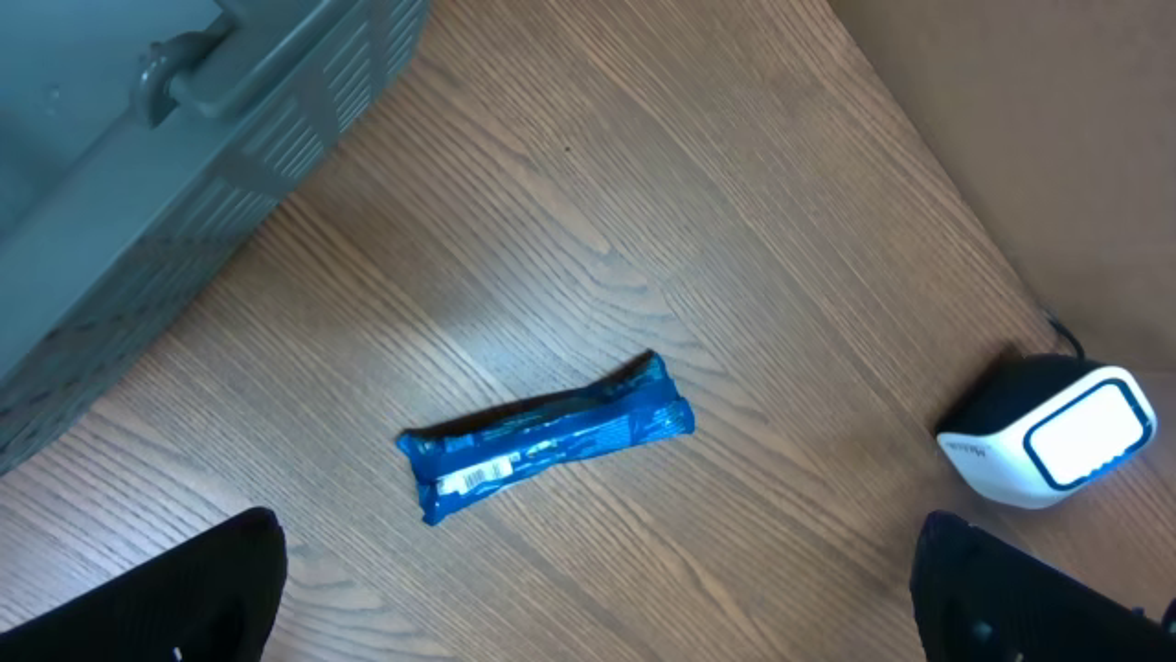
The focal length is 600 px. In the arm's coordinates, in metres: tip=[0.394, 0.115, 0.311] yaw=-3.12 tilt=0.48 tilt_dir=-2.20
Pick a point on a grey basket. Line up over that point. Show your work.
Grey basket: pixel (124, 238)
Going straight down, the gripper lands at: (447, 343)
Gap right in the image ≈ -0.101 m
Gap up in the image ≈ 0.052 m
Image right, in the arm's axes = (cos(yaw), sin(yaw)) = (cos(-3.12), sin(-3.12)) = (-1.000, -0.022)
Image up, in the arm's axes = (-sin(yaw), cos(yaw)) = (0.022, -1.000)
Move = gap right · image right + gap up · image up = -0.101 · (-1.000, -0.022) + 0.052 · (0.022, -1.000) = (0.102, -0.050) m
Goal = tip + move = (0.394, 0.115) + (0.102, -0.050) = (0.496, 0.065) m
Length of the move = √(0.102² + (-0.050)²) = 0.114 m
Lined up before moving (within 0.02 m)? 0.114 ≥ 0.02, so no
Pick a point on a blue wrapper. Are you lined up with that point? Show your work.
Blue wrapper: pixel (607, 416)
Going straight down, the gripper lands at: (447, 343)
Gap right in the image ≈ 0.101 m
Gap up in the image ≈ -0.047 m
Image right, in the arm's axes = (cos(yaw), sin(yaw)) = (cos(-3.12), sin(-3.12)) = (-1.000, -0.022)
Image up, in the arm's axes = (-sin(yaw), cos(yaw)) = (0.022, -1.000)
Move = gap right · image right + gap up · image up = 0.101 · (-1.000, -0.022) + (-0.047) · (0.022, -1.000) = (-0.102, 0.045) m
Goal = tip + move = (0.394, 0.115) + (-0.102, 0.045) = (0.292, 0.160) m
Length of the move = √((-0.102)² + 0.045²) = 0.111 m
Lined up (within 0.02 m)? 0.111 ≥ 0.02, so no
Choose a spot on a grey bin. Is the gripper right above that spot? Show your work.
Grey bin: pixel (160, 144)
Going straight down, the gripper lands at: (447, 343)
Gap right in the image ≈ -0.090 m
Gap up in the image ≈ 0.078 m
Image right, in the arm's axes = (cos(yaw), sin(yaw)) = (cos(-3.12), sin(-3.12)) = (-1.000, -0.022)
Image up, in the arm's axes = (-sin(yaw), cos(yaw)) = (0.022, -1.000)
Move = gap right · image right + gap up · image up = -0.090 · (-1.000, -0.022) + 0.078 · (0.022, -1.000) = (0.092, -0.076) m
Goal = tip + move = (0.394, 0.115) + (0.092, -0.076) = (0.486, 0.039) m
Length of the move = √(0.092² + (-0.076)²) = 0.119 m
Lined up (within 0.02 m)? 0.119 ≥ 0.02, so no
